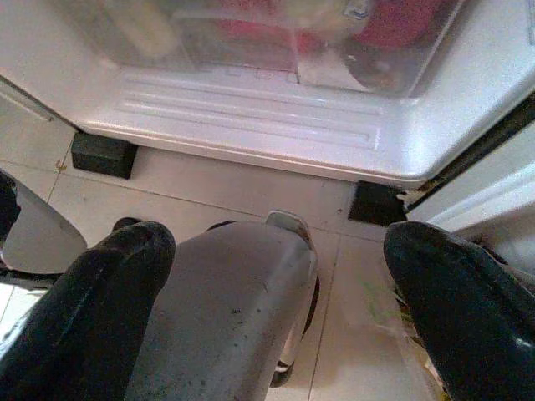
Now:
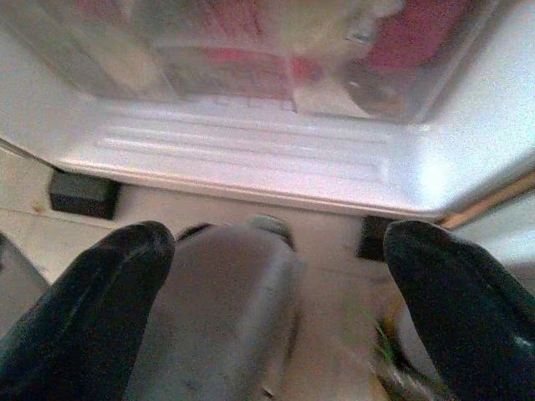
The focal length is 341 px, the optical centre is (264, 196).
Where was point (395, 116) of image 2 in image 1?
[389, 90]
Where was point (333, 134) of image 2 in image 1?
[333, 105]
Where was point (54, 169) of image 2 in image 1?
[77, 129]
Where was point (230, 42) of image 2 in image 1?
[243, 15]
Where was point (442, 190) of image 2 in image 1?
[426, 157]
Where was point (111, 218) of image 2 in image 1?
[127, 177]
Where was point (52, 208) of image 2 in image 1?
[73, 167]
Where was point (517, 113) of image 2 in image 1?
[484, 83]
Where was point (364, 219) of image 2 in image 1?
[357, 184]
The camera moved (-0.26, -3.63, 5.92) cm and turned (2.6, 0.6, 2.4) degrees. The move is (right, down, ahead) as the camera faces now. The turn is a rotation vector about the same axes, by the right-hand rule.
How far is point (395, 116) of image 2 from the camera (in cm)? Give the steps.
In image 1: (389, 90)
Lens distortion: small
Without the rotation = (389, 90) rotated by (-2.6, -0.6, -2.4) degrees = (379, 102)
Parallax in x = 379 - 395 = -16 px
Pixels from centre = 379 - 264 = 115 px
Depth = (focal length * move right - pixels from centre * move ahead) / parallax = (341 * (-0.26) - 115 * 5.92) / (-16) = (-88.66 - 680.8) / (-16) = -769.46 / (-16) = 48.1 cm
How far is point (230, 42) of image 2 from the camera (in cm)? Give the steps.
In image 1: (243, 15)
Lens distortion: small
Without the rotation = (243, 15) rotated by (-2.6, -0.6, -2.4) degrees = (233, 35)
Parallax in y = 35 - 42 = -7 px, too small to triangulate
Depth ≈ 39.5 cm
